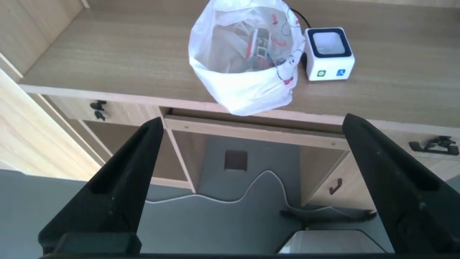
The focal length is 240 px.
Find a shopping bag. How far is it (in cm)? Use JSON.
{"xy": [241, 57], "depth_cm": 54.6}
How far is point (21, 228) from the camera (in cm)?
99.0
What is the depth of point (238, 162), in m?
1.139
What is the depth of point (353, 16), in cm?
66.7
